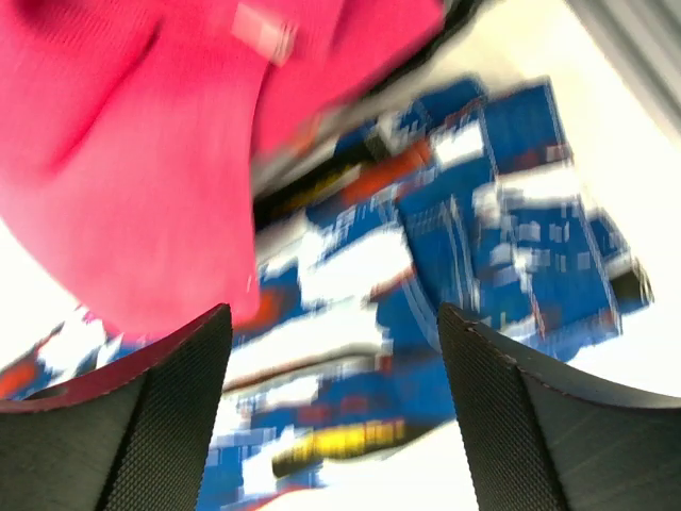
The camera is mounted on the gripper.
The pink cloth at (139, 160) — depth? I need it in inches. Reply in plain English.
Seen from the camera, the pink cloth at (139, 160) lies at a depth of 6.2 in.
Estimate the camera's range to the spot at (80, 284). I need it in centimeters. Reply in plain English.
From the lens, the spot at (80, 284) is about 21.5 cm away.
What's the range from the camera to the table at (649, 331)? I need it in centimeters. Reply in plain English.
From the lens, the table at (649, 331) is about 24.6 cm away.
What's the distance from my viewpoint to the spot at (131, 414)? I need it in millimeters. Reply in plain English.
From where the picture was taken, the spot at (131, 414) is about 77 mm away.
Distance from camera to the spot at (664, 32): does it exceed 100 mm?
Yes
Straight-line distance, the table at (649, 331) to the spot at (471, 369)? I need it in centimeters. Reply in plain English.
The table at (649, 331) and the spot at (471, 369) sit about 20.1 cm from each other.
